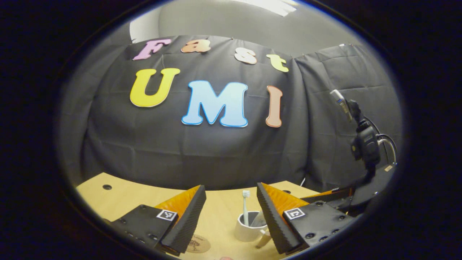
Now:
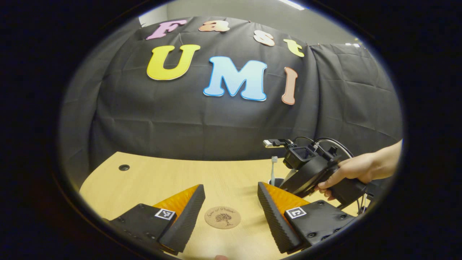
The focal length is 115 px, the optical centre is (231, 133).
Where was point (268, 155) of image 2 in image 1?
[254, 183]
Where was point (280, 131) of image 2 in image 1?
[268, 157]
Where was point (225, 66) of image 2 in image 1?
[203, 91]
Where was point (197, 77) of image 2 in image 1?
[176, 104]
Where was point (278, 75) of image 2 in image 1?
[260, 96]
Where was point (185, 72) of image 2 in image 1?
[164, 98]
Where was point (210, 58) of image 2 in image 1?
[190, 83]
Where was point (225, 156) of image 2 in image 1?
[207, 186]
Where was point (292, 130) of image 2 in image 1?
[282, 153]
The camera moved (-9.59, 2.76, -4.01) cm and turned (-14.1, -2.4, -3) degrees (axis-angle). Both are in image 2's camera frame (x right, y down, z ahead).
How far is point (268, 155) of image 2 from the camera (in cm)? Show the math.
Same point in image 1: (254, 183)
Lens distortion: too large to triangulate
Depth by eye ~ 90.0 cm
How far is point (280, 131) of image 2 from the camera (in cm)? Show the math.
Same point in image 1: (268, 157)
Lens distortion: small
Corrected for the turn = (268, 157) rotated by (14.1, 2.4, 3) degrees = (272, 131)
Disparity in x = 272 - 280 = -8 px, too small to triangulate
Depth by eye ~ 88.8 cm
